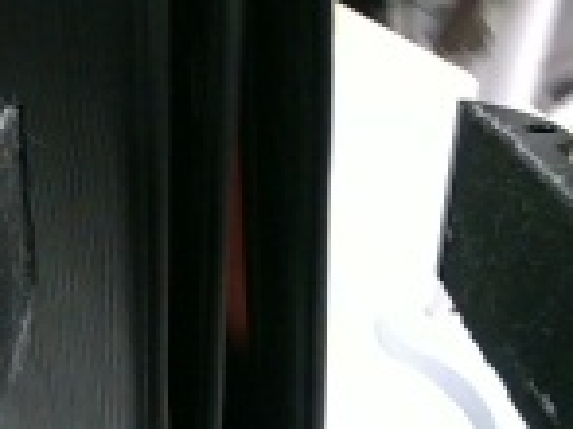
- Ranking the surface at x=434, y=356 and the surface at x=395, y=243 by distance from the camera, which comes out farther?
- the surface at x=395, y=243
- Ranking the surface at x=99, y=17 and the surface at x=571, y=9 by distance from the camera, which comes out farther?
- the surface at x=571, y=9
- Ranking the surface at x=508, y=427 and the surface at x=356, y=56 by distance from the camera, which comes out farther?
- the surface at x=356, y=56
- distance from camera to the surface at x=376, y=189, in cm? Roughly is fine.
- approx. 47cm
- Could you tell me how far apart the surface at x=376, y=189 and the surface at x=434, y=356 really are, in cm? Roughly is fine.
- approx. 14cm
